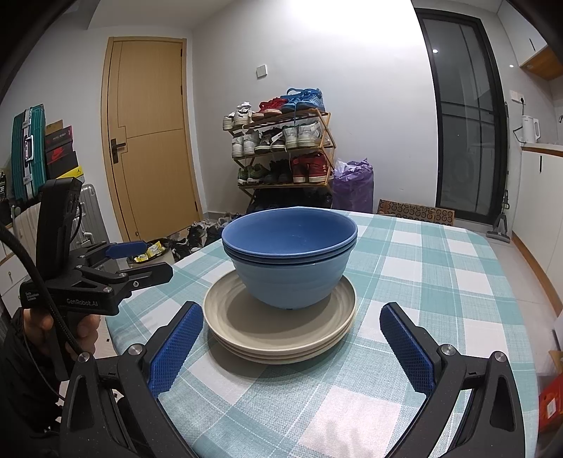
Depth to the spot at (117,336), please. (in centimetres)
23.3 centimetres

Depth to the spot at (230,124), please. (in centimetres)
127.7 centimetres

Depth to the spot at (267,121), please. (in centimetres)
117.3 centimetres

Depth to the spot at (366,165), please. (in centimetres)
115.1 centimetres

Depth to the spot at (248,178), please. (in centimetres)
137.2 centimetres

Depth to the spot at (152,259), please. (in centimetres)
84.3 centimetres

